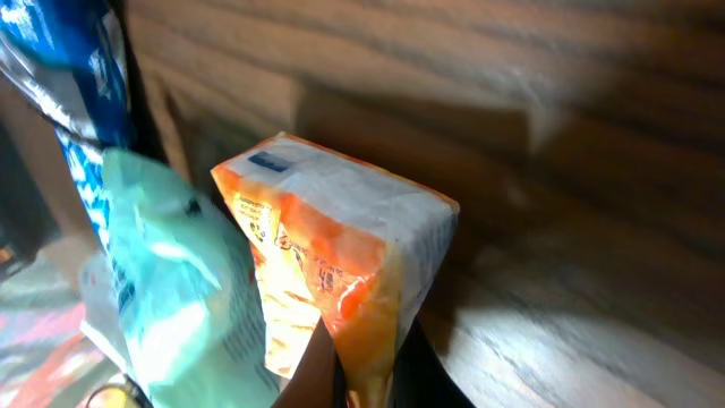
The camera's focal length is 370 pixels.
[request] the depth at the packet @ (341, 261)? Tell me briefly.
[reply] Depth: 66 mm.
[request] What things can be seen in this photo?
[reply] An orange and white packet, a teal packet, a shiny blue and silver wrapper, a brown wood-grain surface, dark gripper tips and some blurry items at the left edge.
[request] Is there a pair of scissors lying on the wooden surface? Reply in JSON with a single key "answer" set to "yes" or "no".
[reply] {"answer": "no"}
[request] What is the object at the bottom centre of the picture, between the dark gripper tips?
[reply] It is a crinkled orange and white plastic wrapper or packet.
